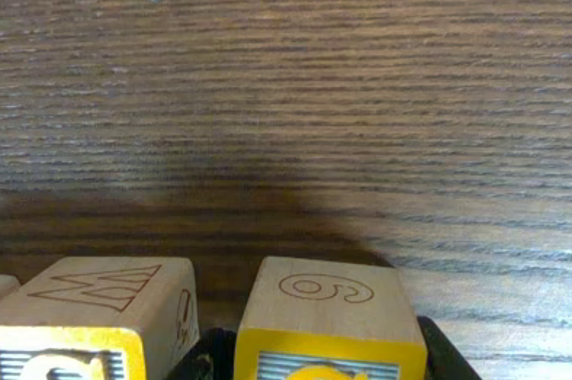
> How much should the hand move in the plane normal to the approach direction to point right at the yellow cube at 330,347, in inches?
To aim the arm at the yellow cube at 330,347, jog it 0.2 inches to the right and 0.7 inches up.
